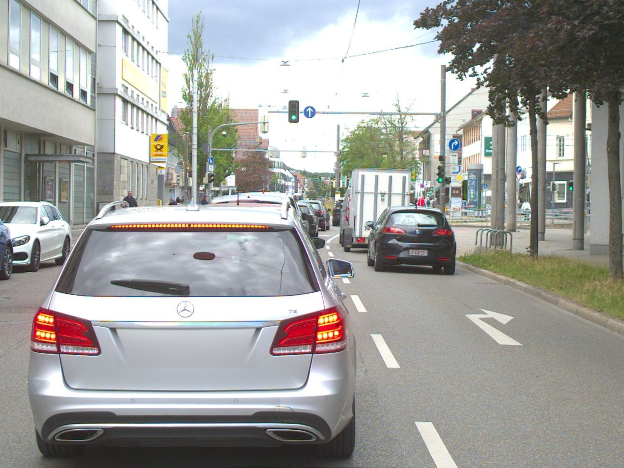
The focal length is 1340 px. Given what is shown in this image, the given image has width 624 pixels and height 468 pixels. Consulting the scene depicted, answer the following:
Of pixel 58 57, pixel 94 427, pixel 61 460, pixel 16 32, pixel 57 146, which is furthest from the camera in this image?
pixel 57 146

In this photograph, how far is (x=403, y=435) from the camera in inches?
347

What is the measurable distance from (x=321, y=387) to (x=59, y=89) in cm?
4183

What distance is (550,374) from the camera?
12426 millimetres

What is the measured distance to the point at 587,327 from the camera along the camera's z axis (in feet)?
57.5

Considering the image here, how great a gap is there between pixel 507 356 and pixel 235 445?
752 centimetres

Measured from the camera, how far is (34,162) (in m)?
47.7

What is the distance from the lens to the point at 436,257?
91.8ft

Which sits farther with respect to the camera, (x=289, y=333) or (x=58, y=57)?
(x=58, y=57)

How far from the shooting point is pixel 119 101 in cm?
6498

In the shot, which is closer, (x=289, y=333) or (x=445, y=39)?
(x=289, y=333)

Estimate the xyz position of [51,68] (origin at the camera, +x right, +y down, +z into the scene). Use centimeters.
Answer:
(-920, -581, 4708)

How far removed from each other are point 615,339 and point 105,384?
1037 centimetres

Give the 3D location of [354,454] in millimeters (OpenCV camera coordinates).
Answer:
(232, 1205, 7366)

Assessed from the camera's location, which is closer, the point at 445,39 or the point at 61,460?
the point at 61,460

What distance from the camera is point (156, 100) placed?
76.8 meters

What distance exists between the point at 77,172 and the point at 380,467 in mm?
50095

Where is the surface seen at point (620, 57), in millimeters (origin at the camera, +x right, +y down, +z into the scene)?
(5121, -2916, 22258)

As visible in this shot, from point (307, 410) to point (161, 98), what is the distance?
72.8m

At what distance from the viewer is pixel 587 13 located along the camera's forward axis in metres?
21.1

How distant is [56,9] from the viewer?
46.8 m

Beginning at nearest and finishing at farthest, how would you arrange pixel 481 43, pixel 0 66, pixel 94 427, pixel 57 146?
pixel 94 427
pixel 481 43
pixel 0 66
pixel 57 146

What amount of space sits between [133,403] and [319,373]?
96cm
